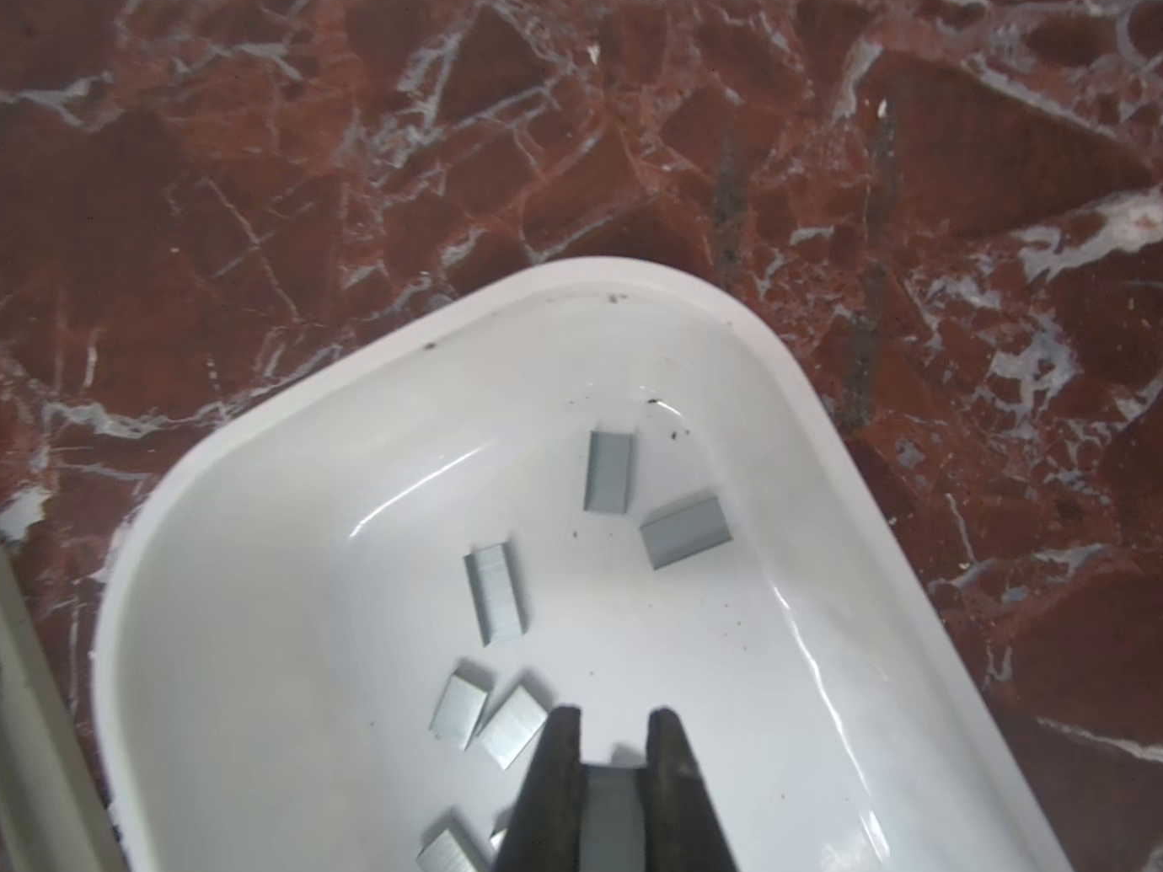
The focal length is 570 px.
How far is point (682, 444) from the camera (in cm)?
17.8
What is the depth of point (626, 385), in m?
0.180
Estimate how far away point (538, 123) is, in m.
0.204
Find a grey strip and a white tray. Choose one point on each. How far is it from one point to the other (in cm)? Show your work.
Grey strip: pixel (690, 529), depth ≈ 17.3 cm
White tray: pixel (286, 631), depth ≈ 16.1 cm
Difference in the image plane ≈ 11.9 cm
Depth difference = 17.3 - 16.1 = 1.2 cm
Total distance = √(difference in the image plane² + depth difference²) = √(11.9² + 1.2²) = 12.0 cm
